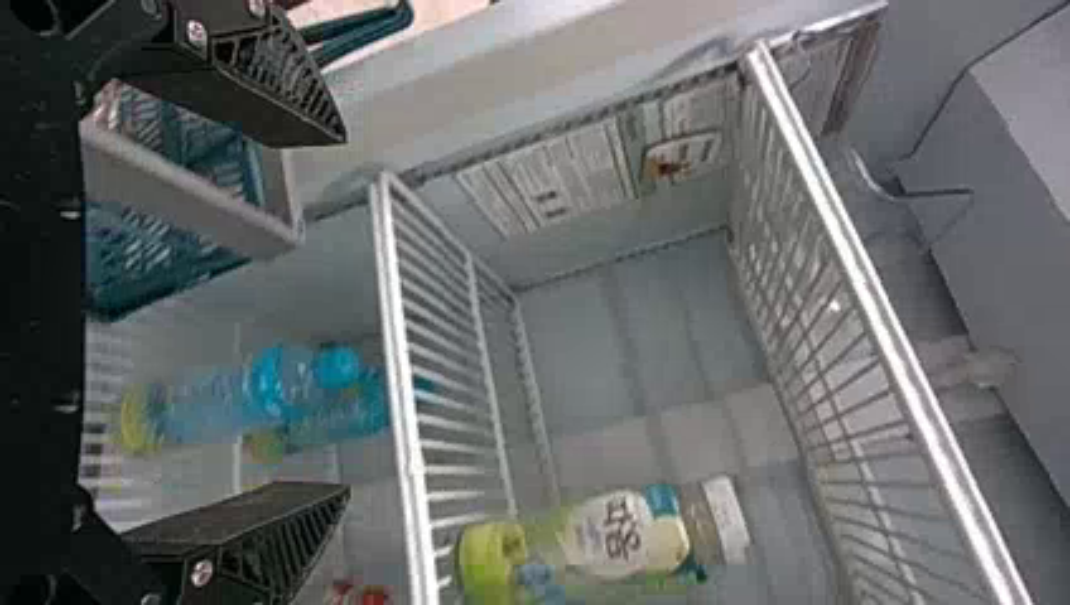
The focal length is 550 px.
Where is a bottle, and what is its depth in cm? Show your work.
Position in the image: (225, 402)
Edge pixels: (119, 429), (357, 363)
Span in pixels = √((357 − 119)² + (429 − 363)²) = 247 px
Physical span ≈ 19.5 cm
Depth = focal length × physical span ÷ span in pixels = 550 × 19.5 ÷ 247 = 43.4 cm
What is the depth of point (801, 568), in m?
0.548
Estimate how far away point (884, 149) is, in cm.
55.8
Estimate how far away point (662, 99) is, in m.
0.421
